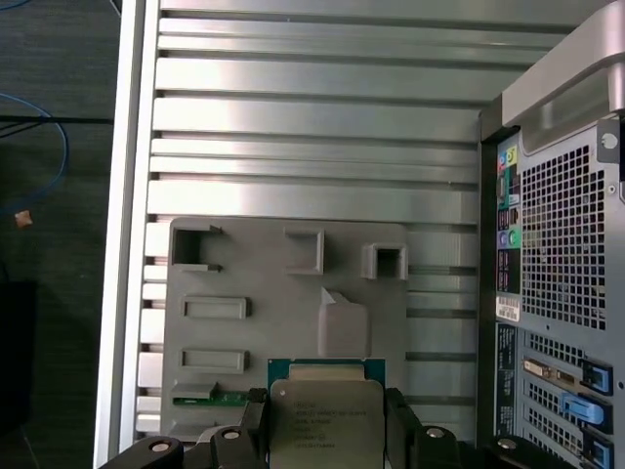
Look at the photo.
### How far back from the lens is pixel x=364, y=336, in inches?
Roughly 8.3in.

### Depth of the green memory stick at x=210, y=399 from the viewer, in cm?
About 32.4cm from the camera.

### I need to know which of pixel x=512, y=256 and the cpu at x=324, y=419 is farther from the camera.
It would be pixel x=512, y=256.

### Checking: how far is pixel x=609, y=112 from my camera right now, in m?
0.219m or so.

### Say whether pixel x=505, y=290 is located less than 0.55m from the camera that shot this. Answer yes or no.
Yes

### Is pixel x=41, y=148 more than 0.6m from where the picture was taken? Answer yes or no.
Yes

